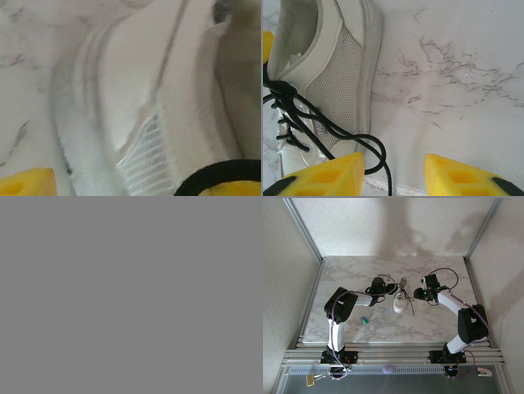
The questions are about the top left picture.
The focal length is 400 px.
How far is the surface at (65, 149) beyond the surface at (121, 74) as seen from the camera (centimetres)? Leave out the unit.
2.3

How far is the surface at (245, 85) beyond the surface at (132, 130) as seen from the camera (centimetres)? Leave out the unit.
2.8

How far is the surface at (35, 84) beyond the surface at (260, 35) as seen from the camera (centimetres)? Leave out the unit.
2.5

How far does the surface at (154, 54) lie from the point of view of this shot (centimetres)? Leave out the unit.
11.8

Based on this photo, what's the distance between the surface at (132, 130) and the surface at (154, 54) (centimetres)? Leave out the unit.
2.4

